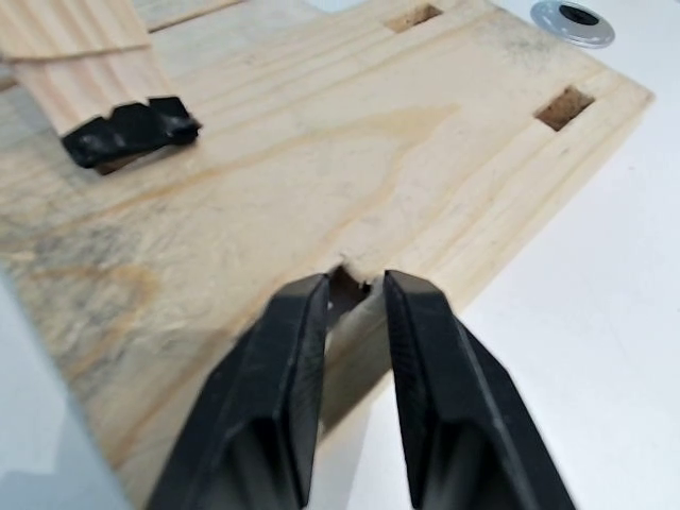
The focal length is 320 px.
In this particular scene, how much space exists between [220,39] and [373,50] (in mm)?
87

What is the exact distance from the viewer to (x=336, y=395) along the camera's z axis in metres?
0.092

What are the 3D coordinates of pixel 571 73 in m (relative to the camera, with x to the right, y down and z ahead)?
(0.118, -0.102, 0.168)

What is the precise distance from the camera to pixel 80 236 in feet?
0.352

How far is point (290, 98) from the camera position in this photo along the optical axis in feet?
0.483

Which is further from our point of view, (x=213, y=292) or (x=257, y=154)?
(x=257, y=154)

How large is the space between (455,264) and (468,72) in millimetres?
111

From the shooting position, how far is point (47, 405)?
0.093 m

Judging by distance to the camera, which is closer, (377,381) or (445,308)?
(445,308)

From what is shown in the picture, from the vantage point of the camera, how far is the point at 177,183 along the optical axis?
0.122m

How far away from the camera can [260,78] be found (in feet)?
0.503

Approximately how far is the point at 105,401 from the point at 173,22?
8.03 inches

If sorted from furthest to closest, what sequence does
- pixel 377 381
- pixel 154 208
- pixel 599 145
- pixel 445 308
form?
1. pixel 599 145
2. pixel 154 208
3. pixel 377 381
4. pixel 445 308

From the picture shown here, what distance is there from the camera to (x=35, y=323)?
0.095 m

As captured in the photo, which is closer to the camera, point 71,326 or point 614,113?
point 71,326

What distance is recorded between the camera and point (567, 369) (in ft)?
0.406

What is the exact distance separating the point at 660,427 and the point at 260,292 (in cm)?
15.1

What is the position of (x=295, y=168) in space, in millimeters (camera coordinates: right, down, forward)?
(-20, -41, 129)

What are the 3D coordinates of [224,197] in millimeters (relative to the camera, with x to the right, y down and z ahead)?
(-45, -27, 120)

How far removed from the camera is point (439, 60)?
0.543 ft

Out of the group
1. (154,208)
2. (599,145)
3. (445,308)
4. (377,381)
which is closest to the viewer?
(445,308)

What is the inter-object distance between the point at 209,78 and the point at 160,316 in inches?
4.66

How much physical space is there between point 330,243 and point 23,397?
0.337ft
